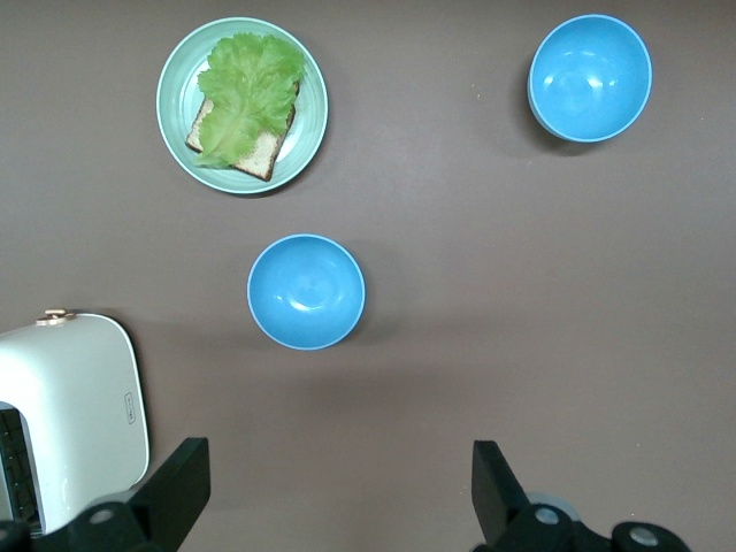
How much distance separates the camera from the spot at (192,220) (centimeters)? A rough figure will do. Around 56 centimeters.
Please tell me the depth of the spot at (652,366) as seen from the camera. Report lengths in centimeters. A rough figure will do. 57 centimeters, roughly.
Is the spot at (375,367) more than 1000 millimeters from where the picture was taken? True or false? false
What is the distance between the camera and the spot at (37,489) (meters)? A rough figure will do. The camera is 0.43 meters from the spot at (37,489).
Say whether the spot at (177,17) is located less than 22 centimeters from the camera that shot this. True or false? false
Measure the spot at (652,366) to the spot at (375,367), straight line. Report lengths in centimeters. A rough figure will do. Just about 36 centimeters.
